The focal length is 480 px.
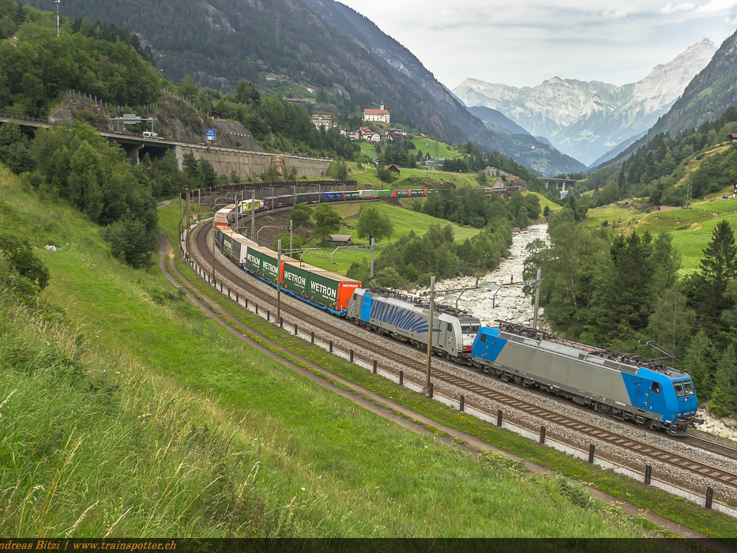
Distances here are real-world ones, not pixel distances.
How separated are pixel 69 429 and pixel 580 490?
1658 centimetres

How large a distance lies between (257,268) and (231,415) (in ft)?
167

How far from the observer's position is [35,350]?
10026 mm

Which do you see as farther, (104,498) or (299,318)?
(299,318)

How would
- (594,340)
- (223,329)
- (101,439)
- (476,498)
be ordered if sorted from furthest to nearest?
(594,340) > (223,329) > (476,498) > (101,439)

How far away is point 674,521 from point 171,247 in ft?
245

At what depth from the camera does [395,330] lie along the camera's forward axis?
41.6 m

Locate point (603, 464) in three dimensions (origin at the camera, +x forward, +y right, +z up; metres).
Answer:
(21.95, 10.76, -8.61)

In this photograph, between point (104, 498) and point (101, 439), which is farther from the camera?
point (101, 439)

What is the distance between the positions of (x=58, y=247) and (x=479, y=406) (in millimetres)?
32015

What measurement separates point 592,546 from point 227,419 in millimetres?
9888

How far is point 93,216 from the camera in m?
57.8

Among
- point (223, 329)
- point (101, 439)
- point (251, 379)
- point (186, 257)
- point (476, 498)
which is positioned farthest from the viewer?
point (186, 257)

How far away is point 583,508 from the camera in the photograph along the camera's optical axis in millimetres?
15907

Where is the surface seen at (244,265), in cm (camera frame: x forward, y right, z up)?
(6850, -1742, 159)

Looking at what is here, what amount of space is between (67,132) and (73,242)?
118 feet

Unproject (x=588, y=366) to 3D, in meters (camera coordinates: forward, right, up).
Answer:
(28.23, 12.90, -5.32)

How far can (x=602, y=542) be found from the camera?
38.7ft

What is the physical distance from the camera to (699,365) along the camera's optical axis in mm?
36253

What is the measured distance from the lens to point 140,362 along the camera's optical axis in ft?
60.0

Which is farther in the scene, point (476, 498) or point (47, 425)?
point (476, 498)

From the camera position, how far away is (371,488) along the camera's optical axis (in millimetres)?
13655

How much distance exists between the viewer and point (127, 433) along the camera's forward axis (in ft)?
26.7
